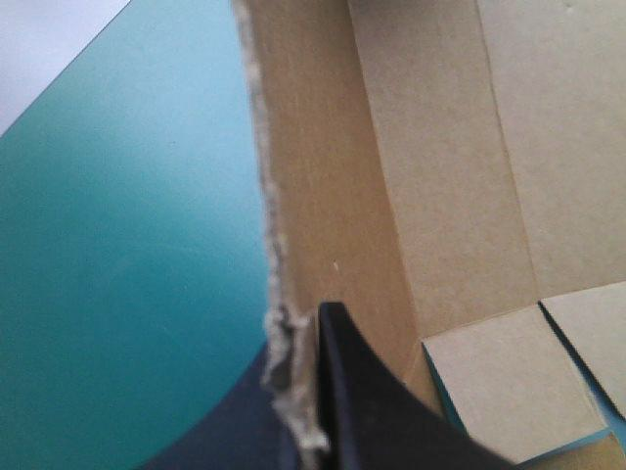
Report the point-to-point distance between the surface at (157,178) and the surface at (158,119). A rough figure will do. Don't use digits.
three inches
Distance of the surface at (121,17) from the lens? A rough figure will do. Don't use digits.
twenty-three inches
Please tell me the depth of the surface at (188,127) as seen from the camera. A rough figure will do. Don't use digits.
twenty inches
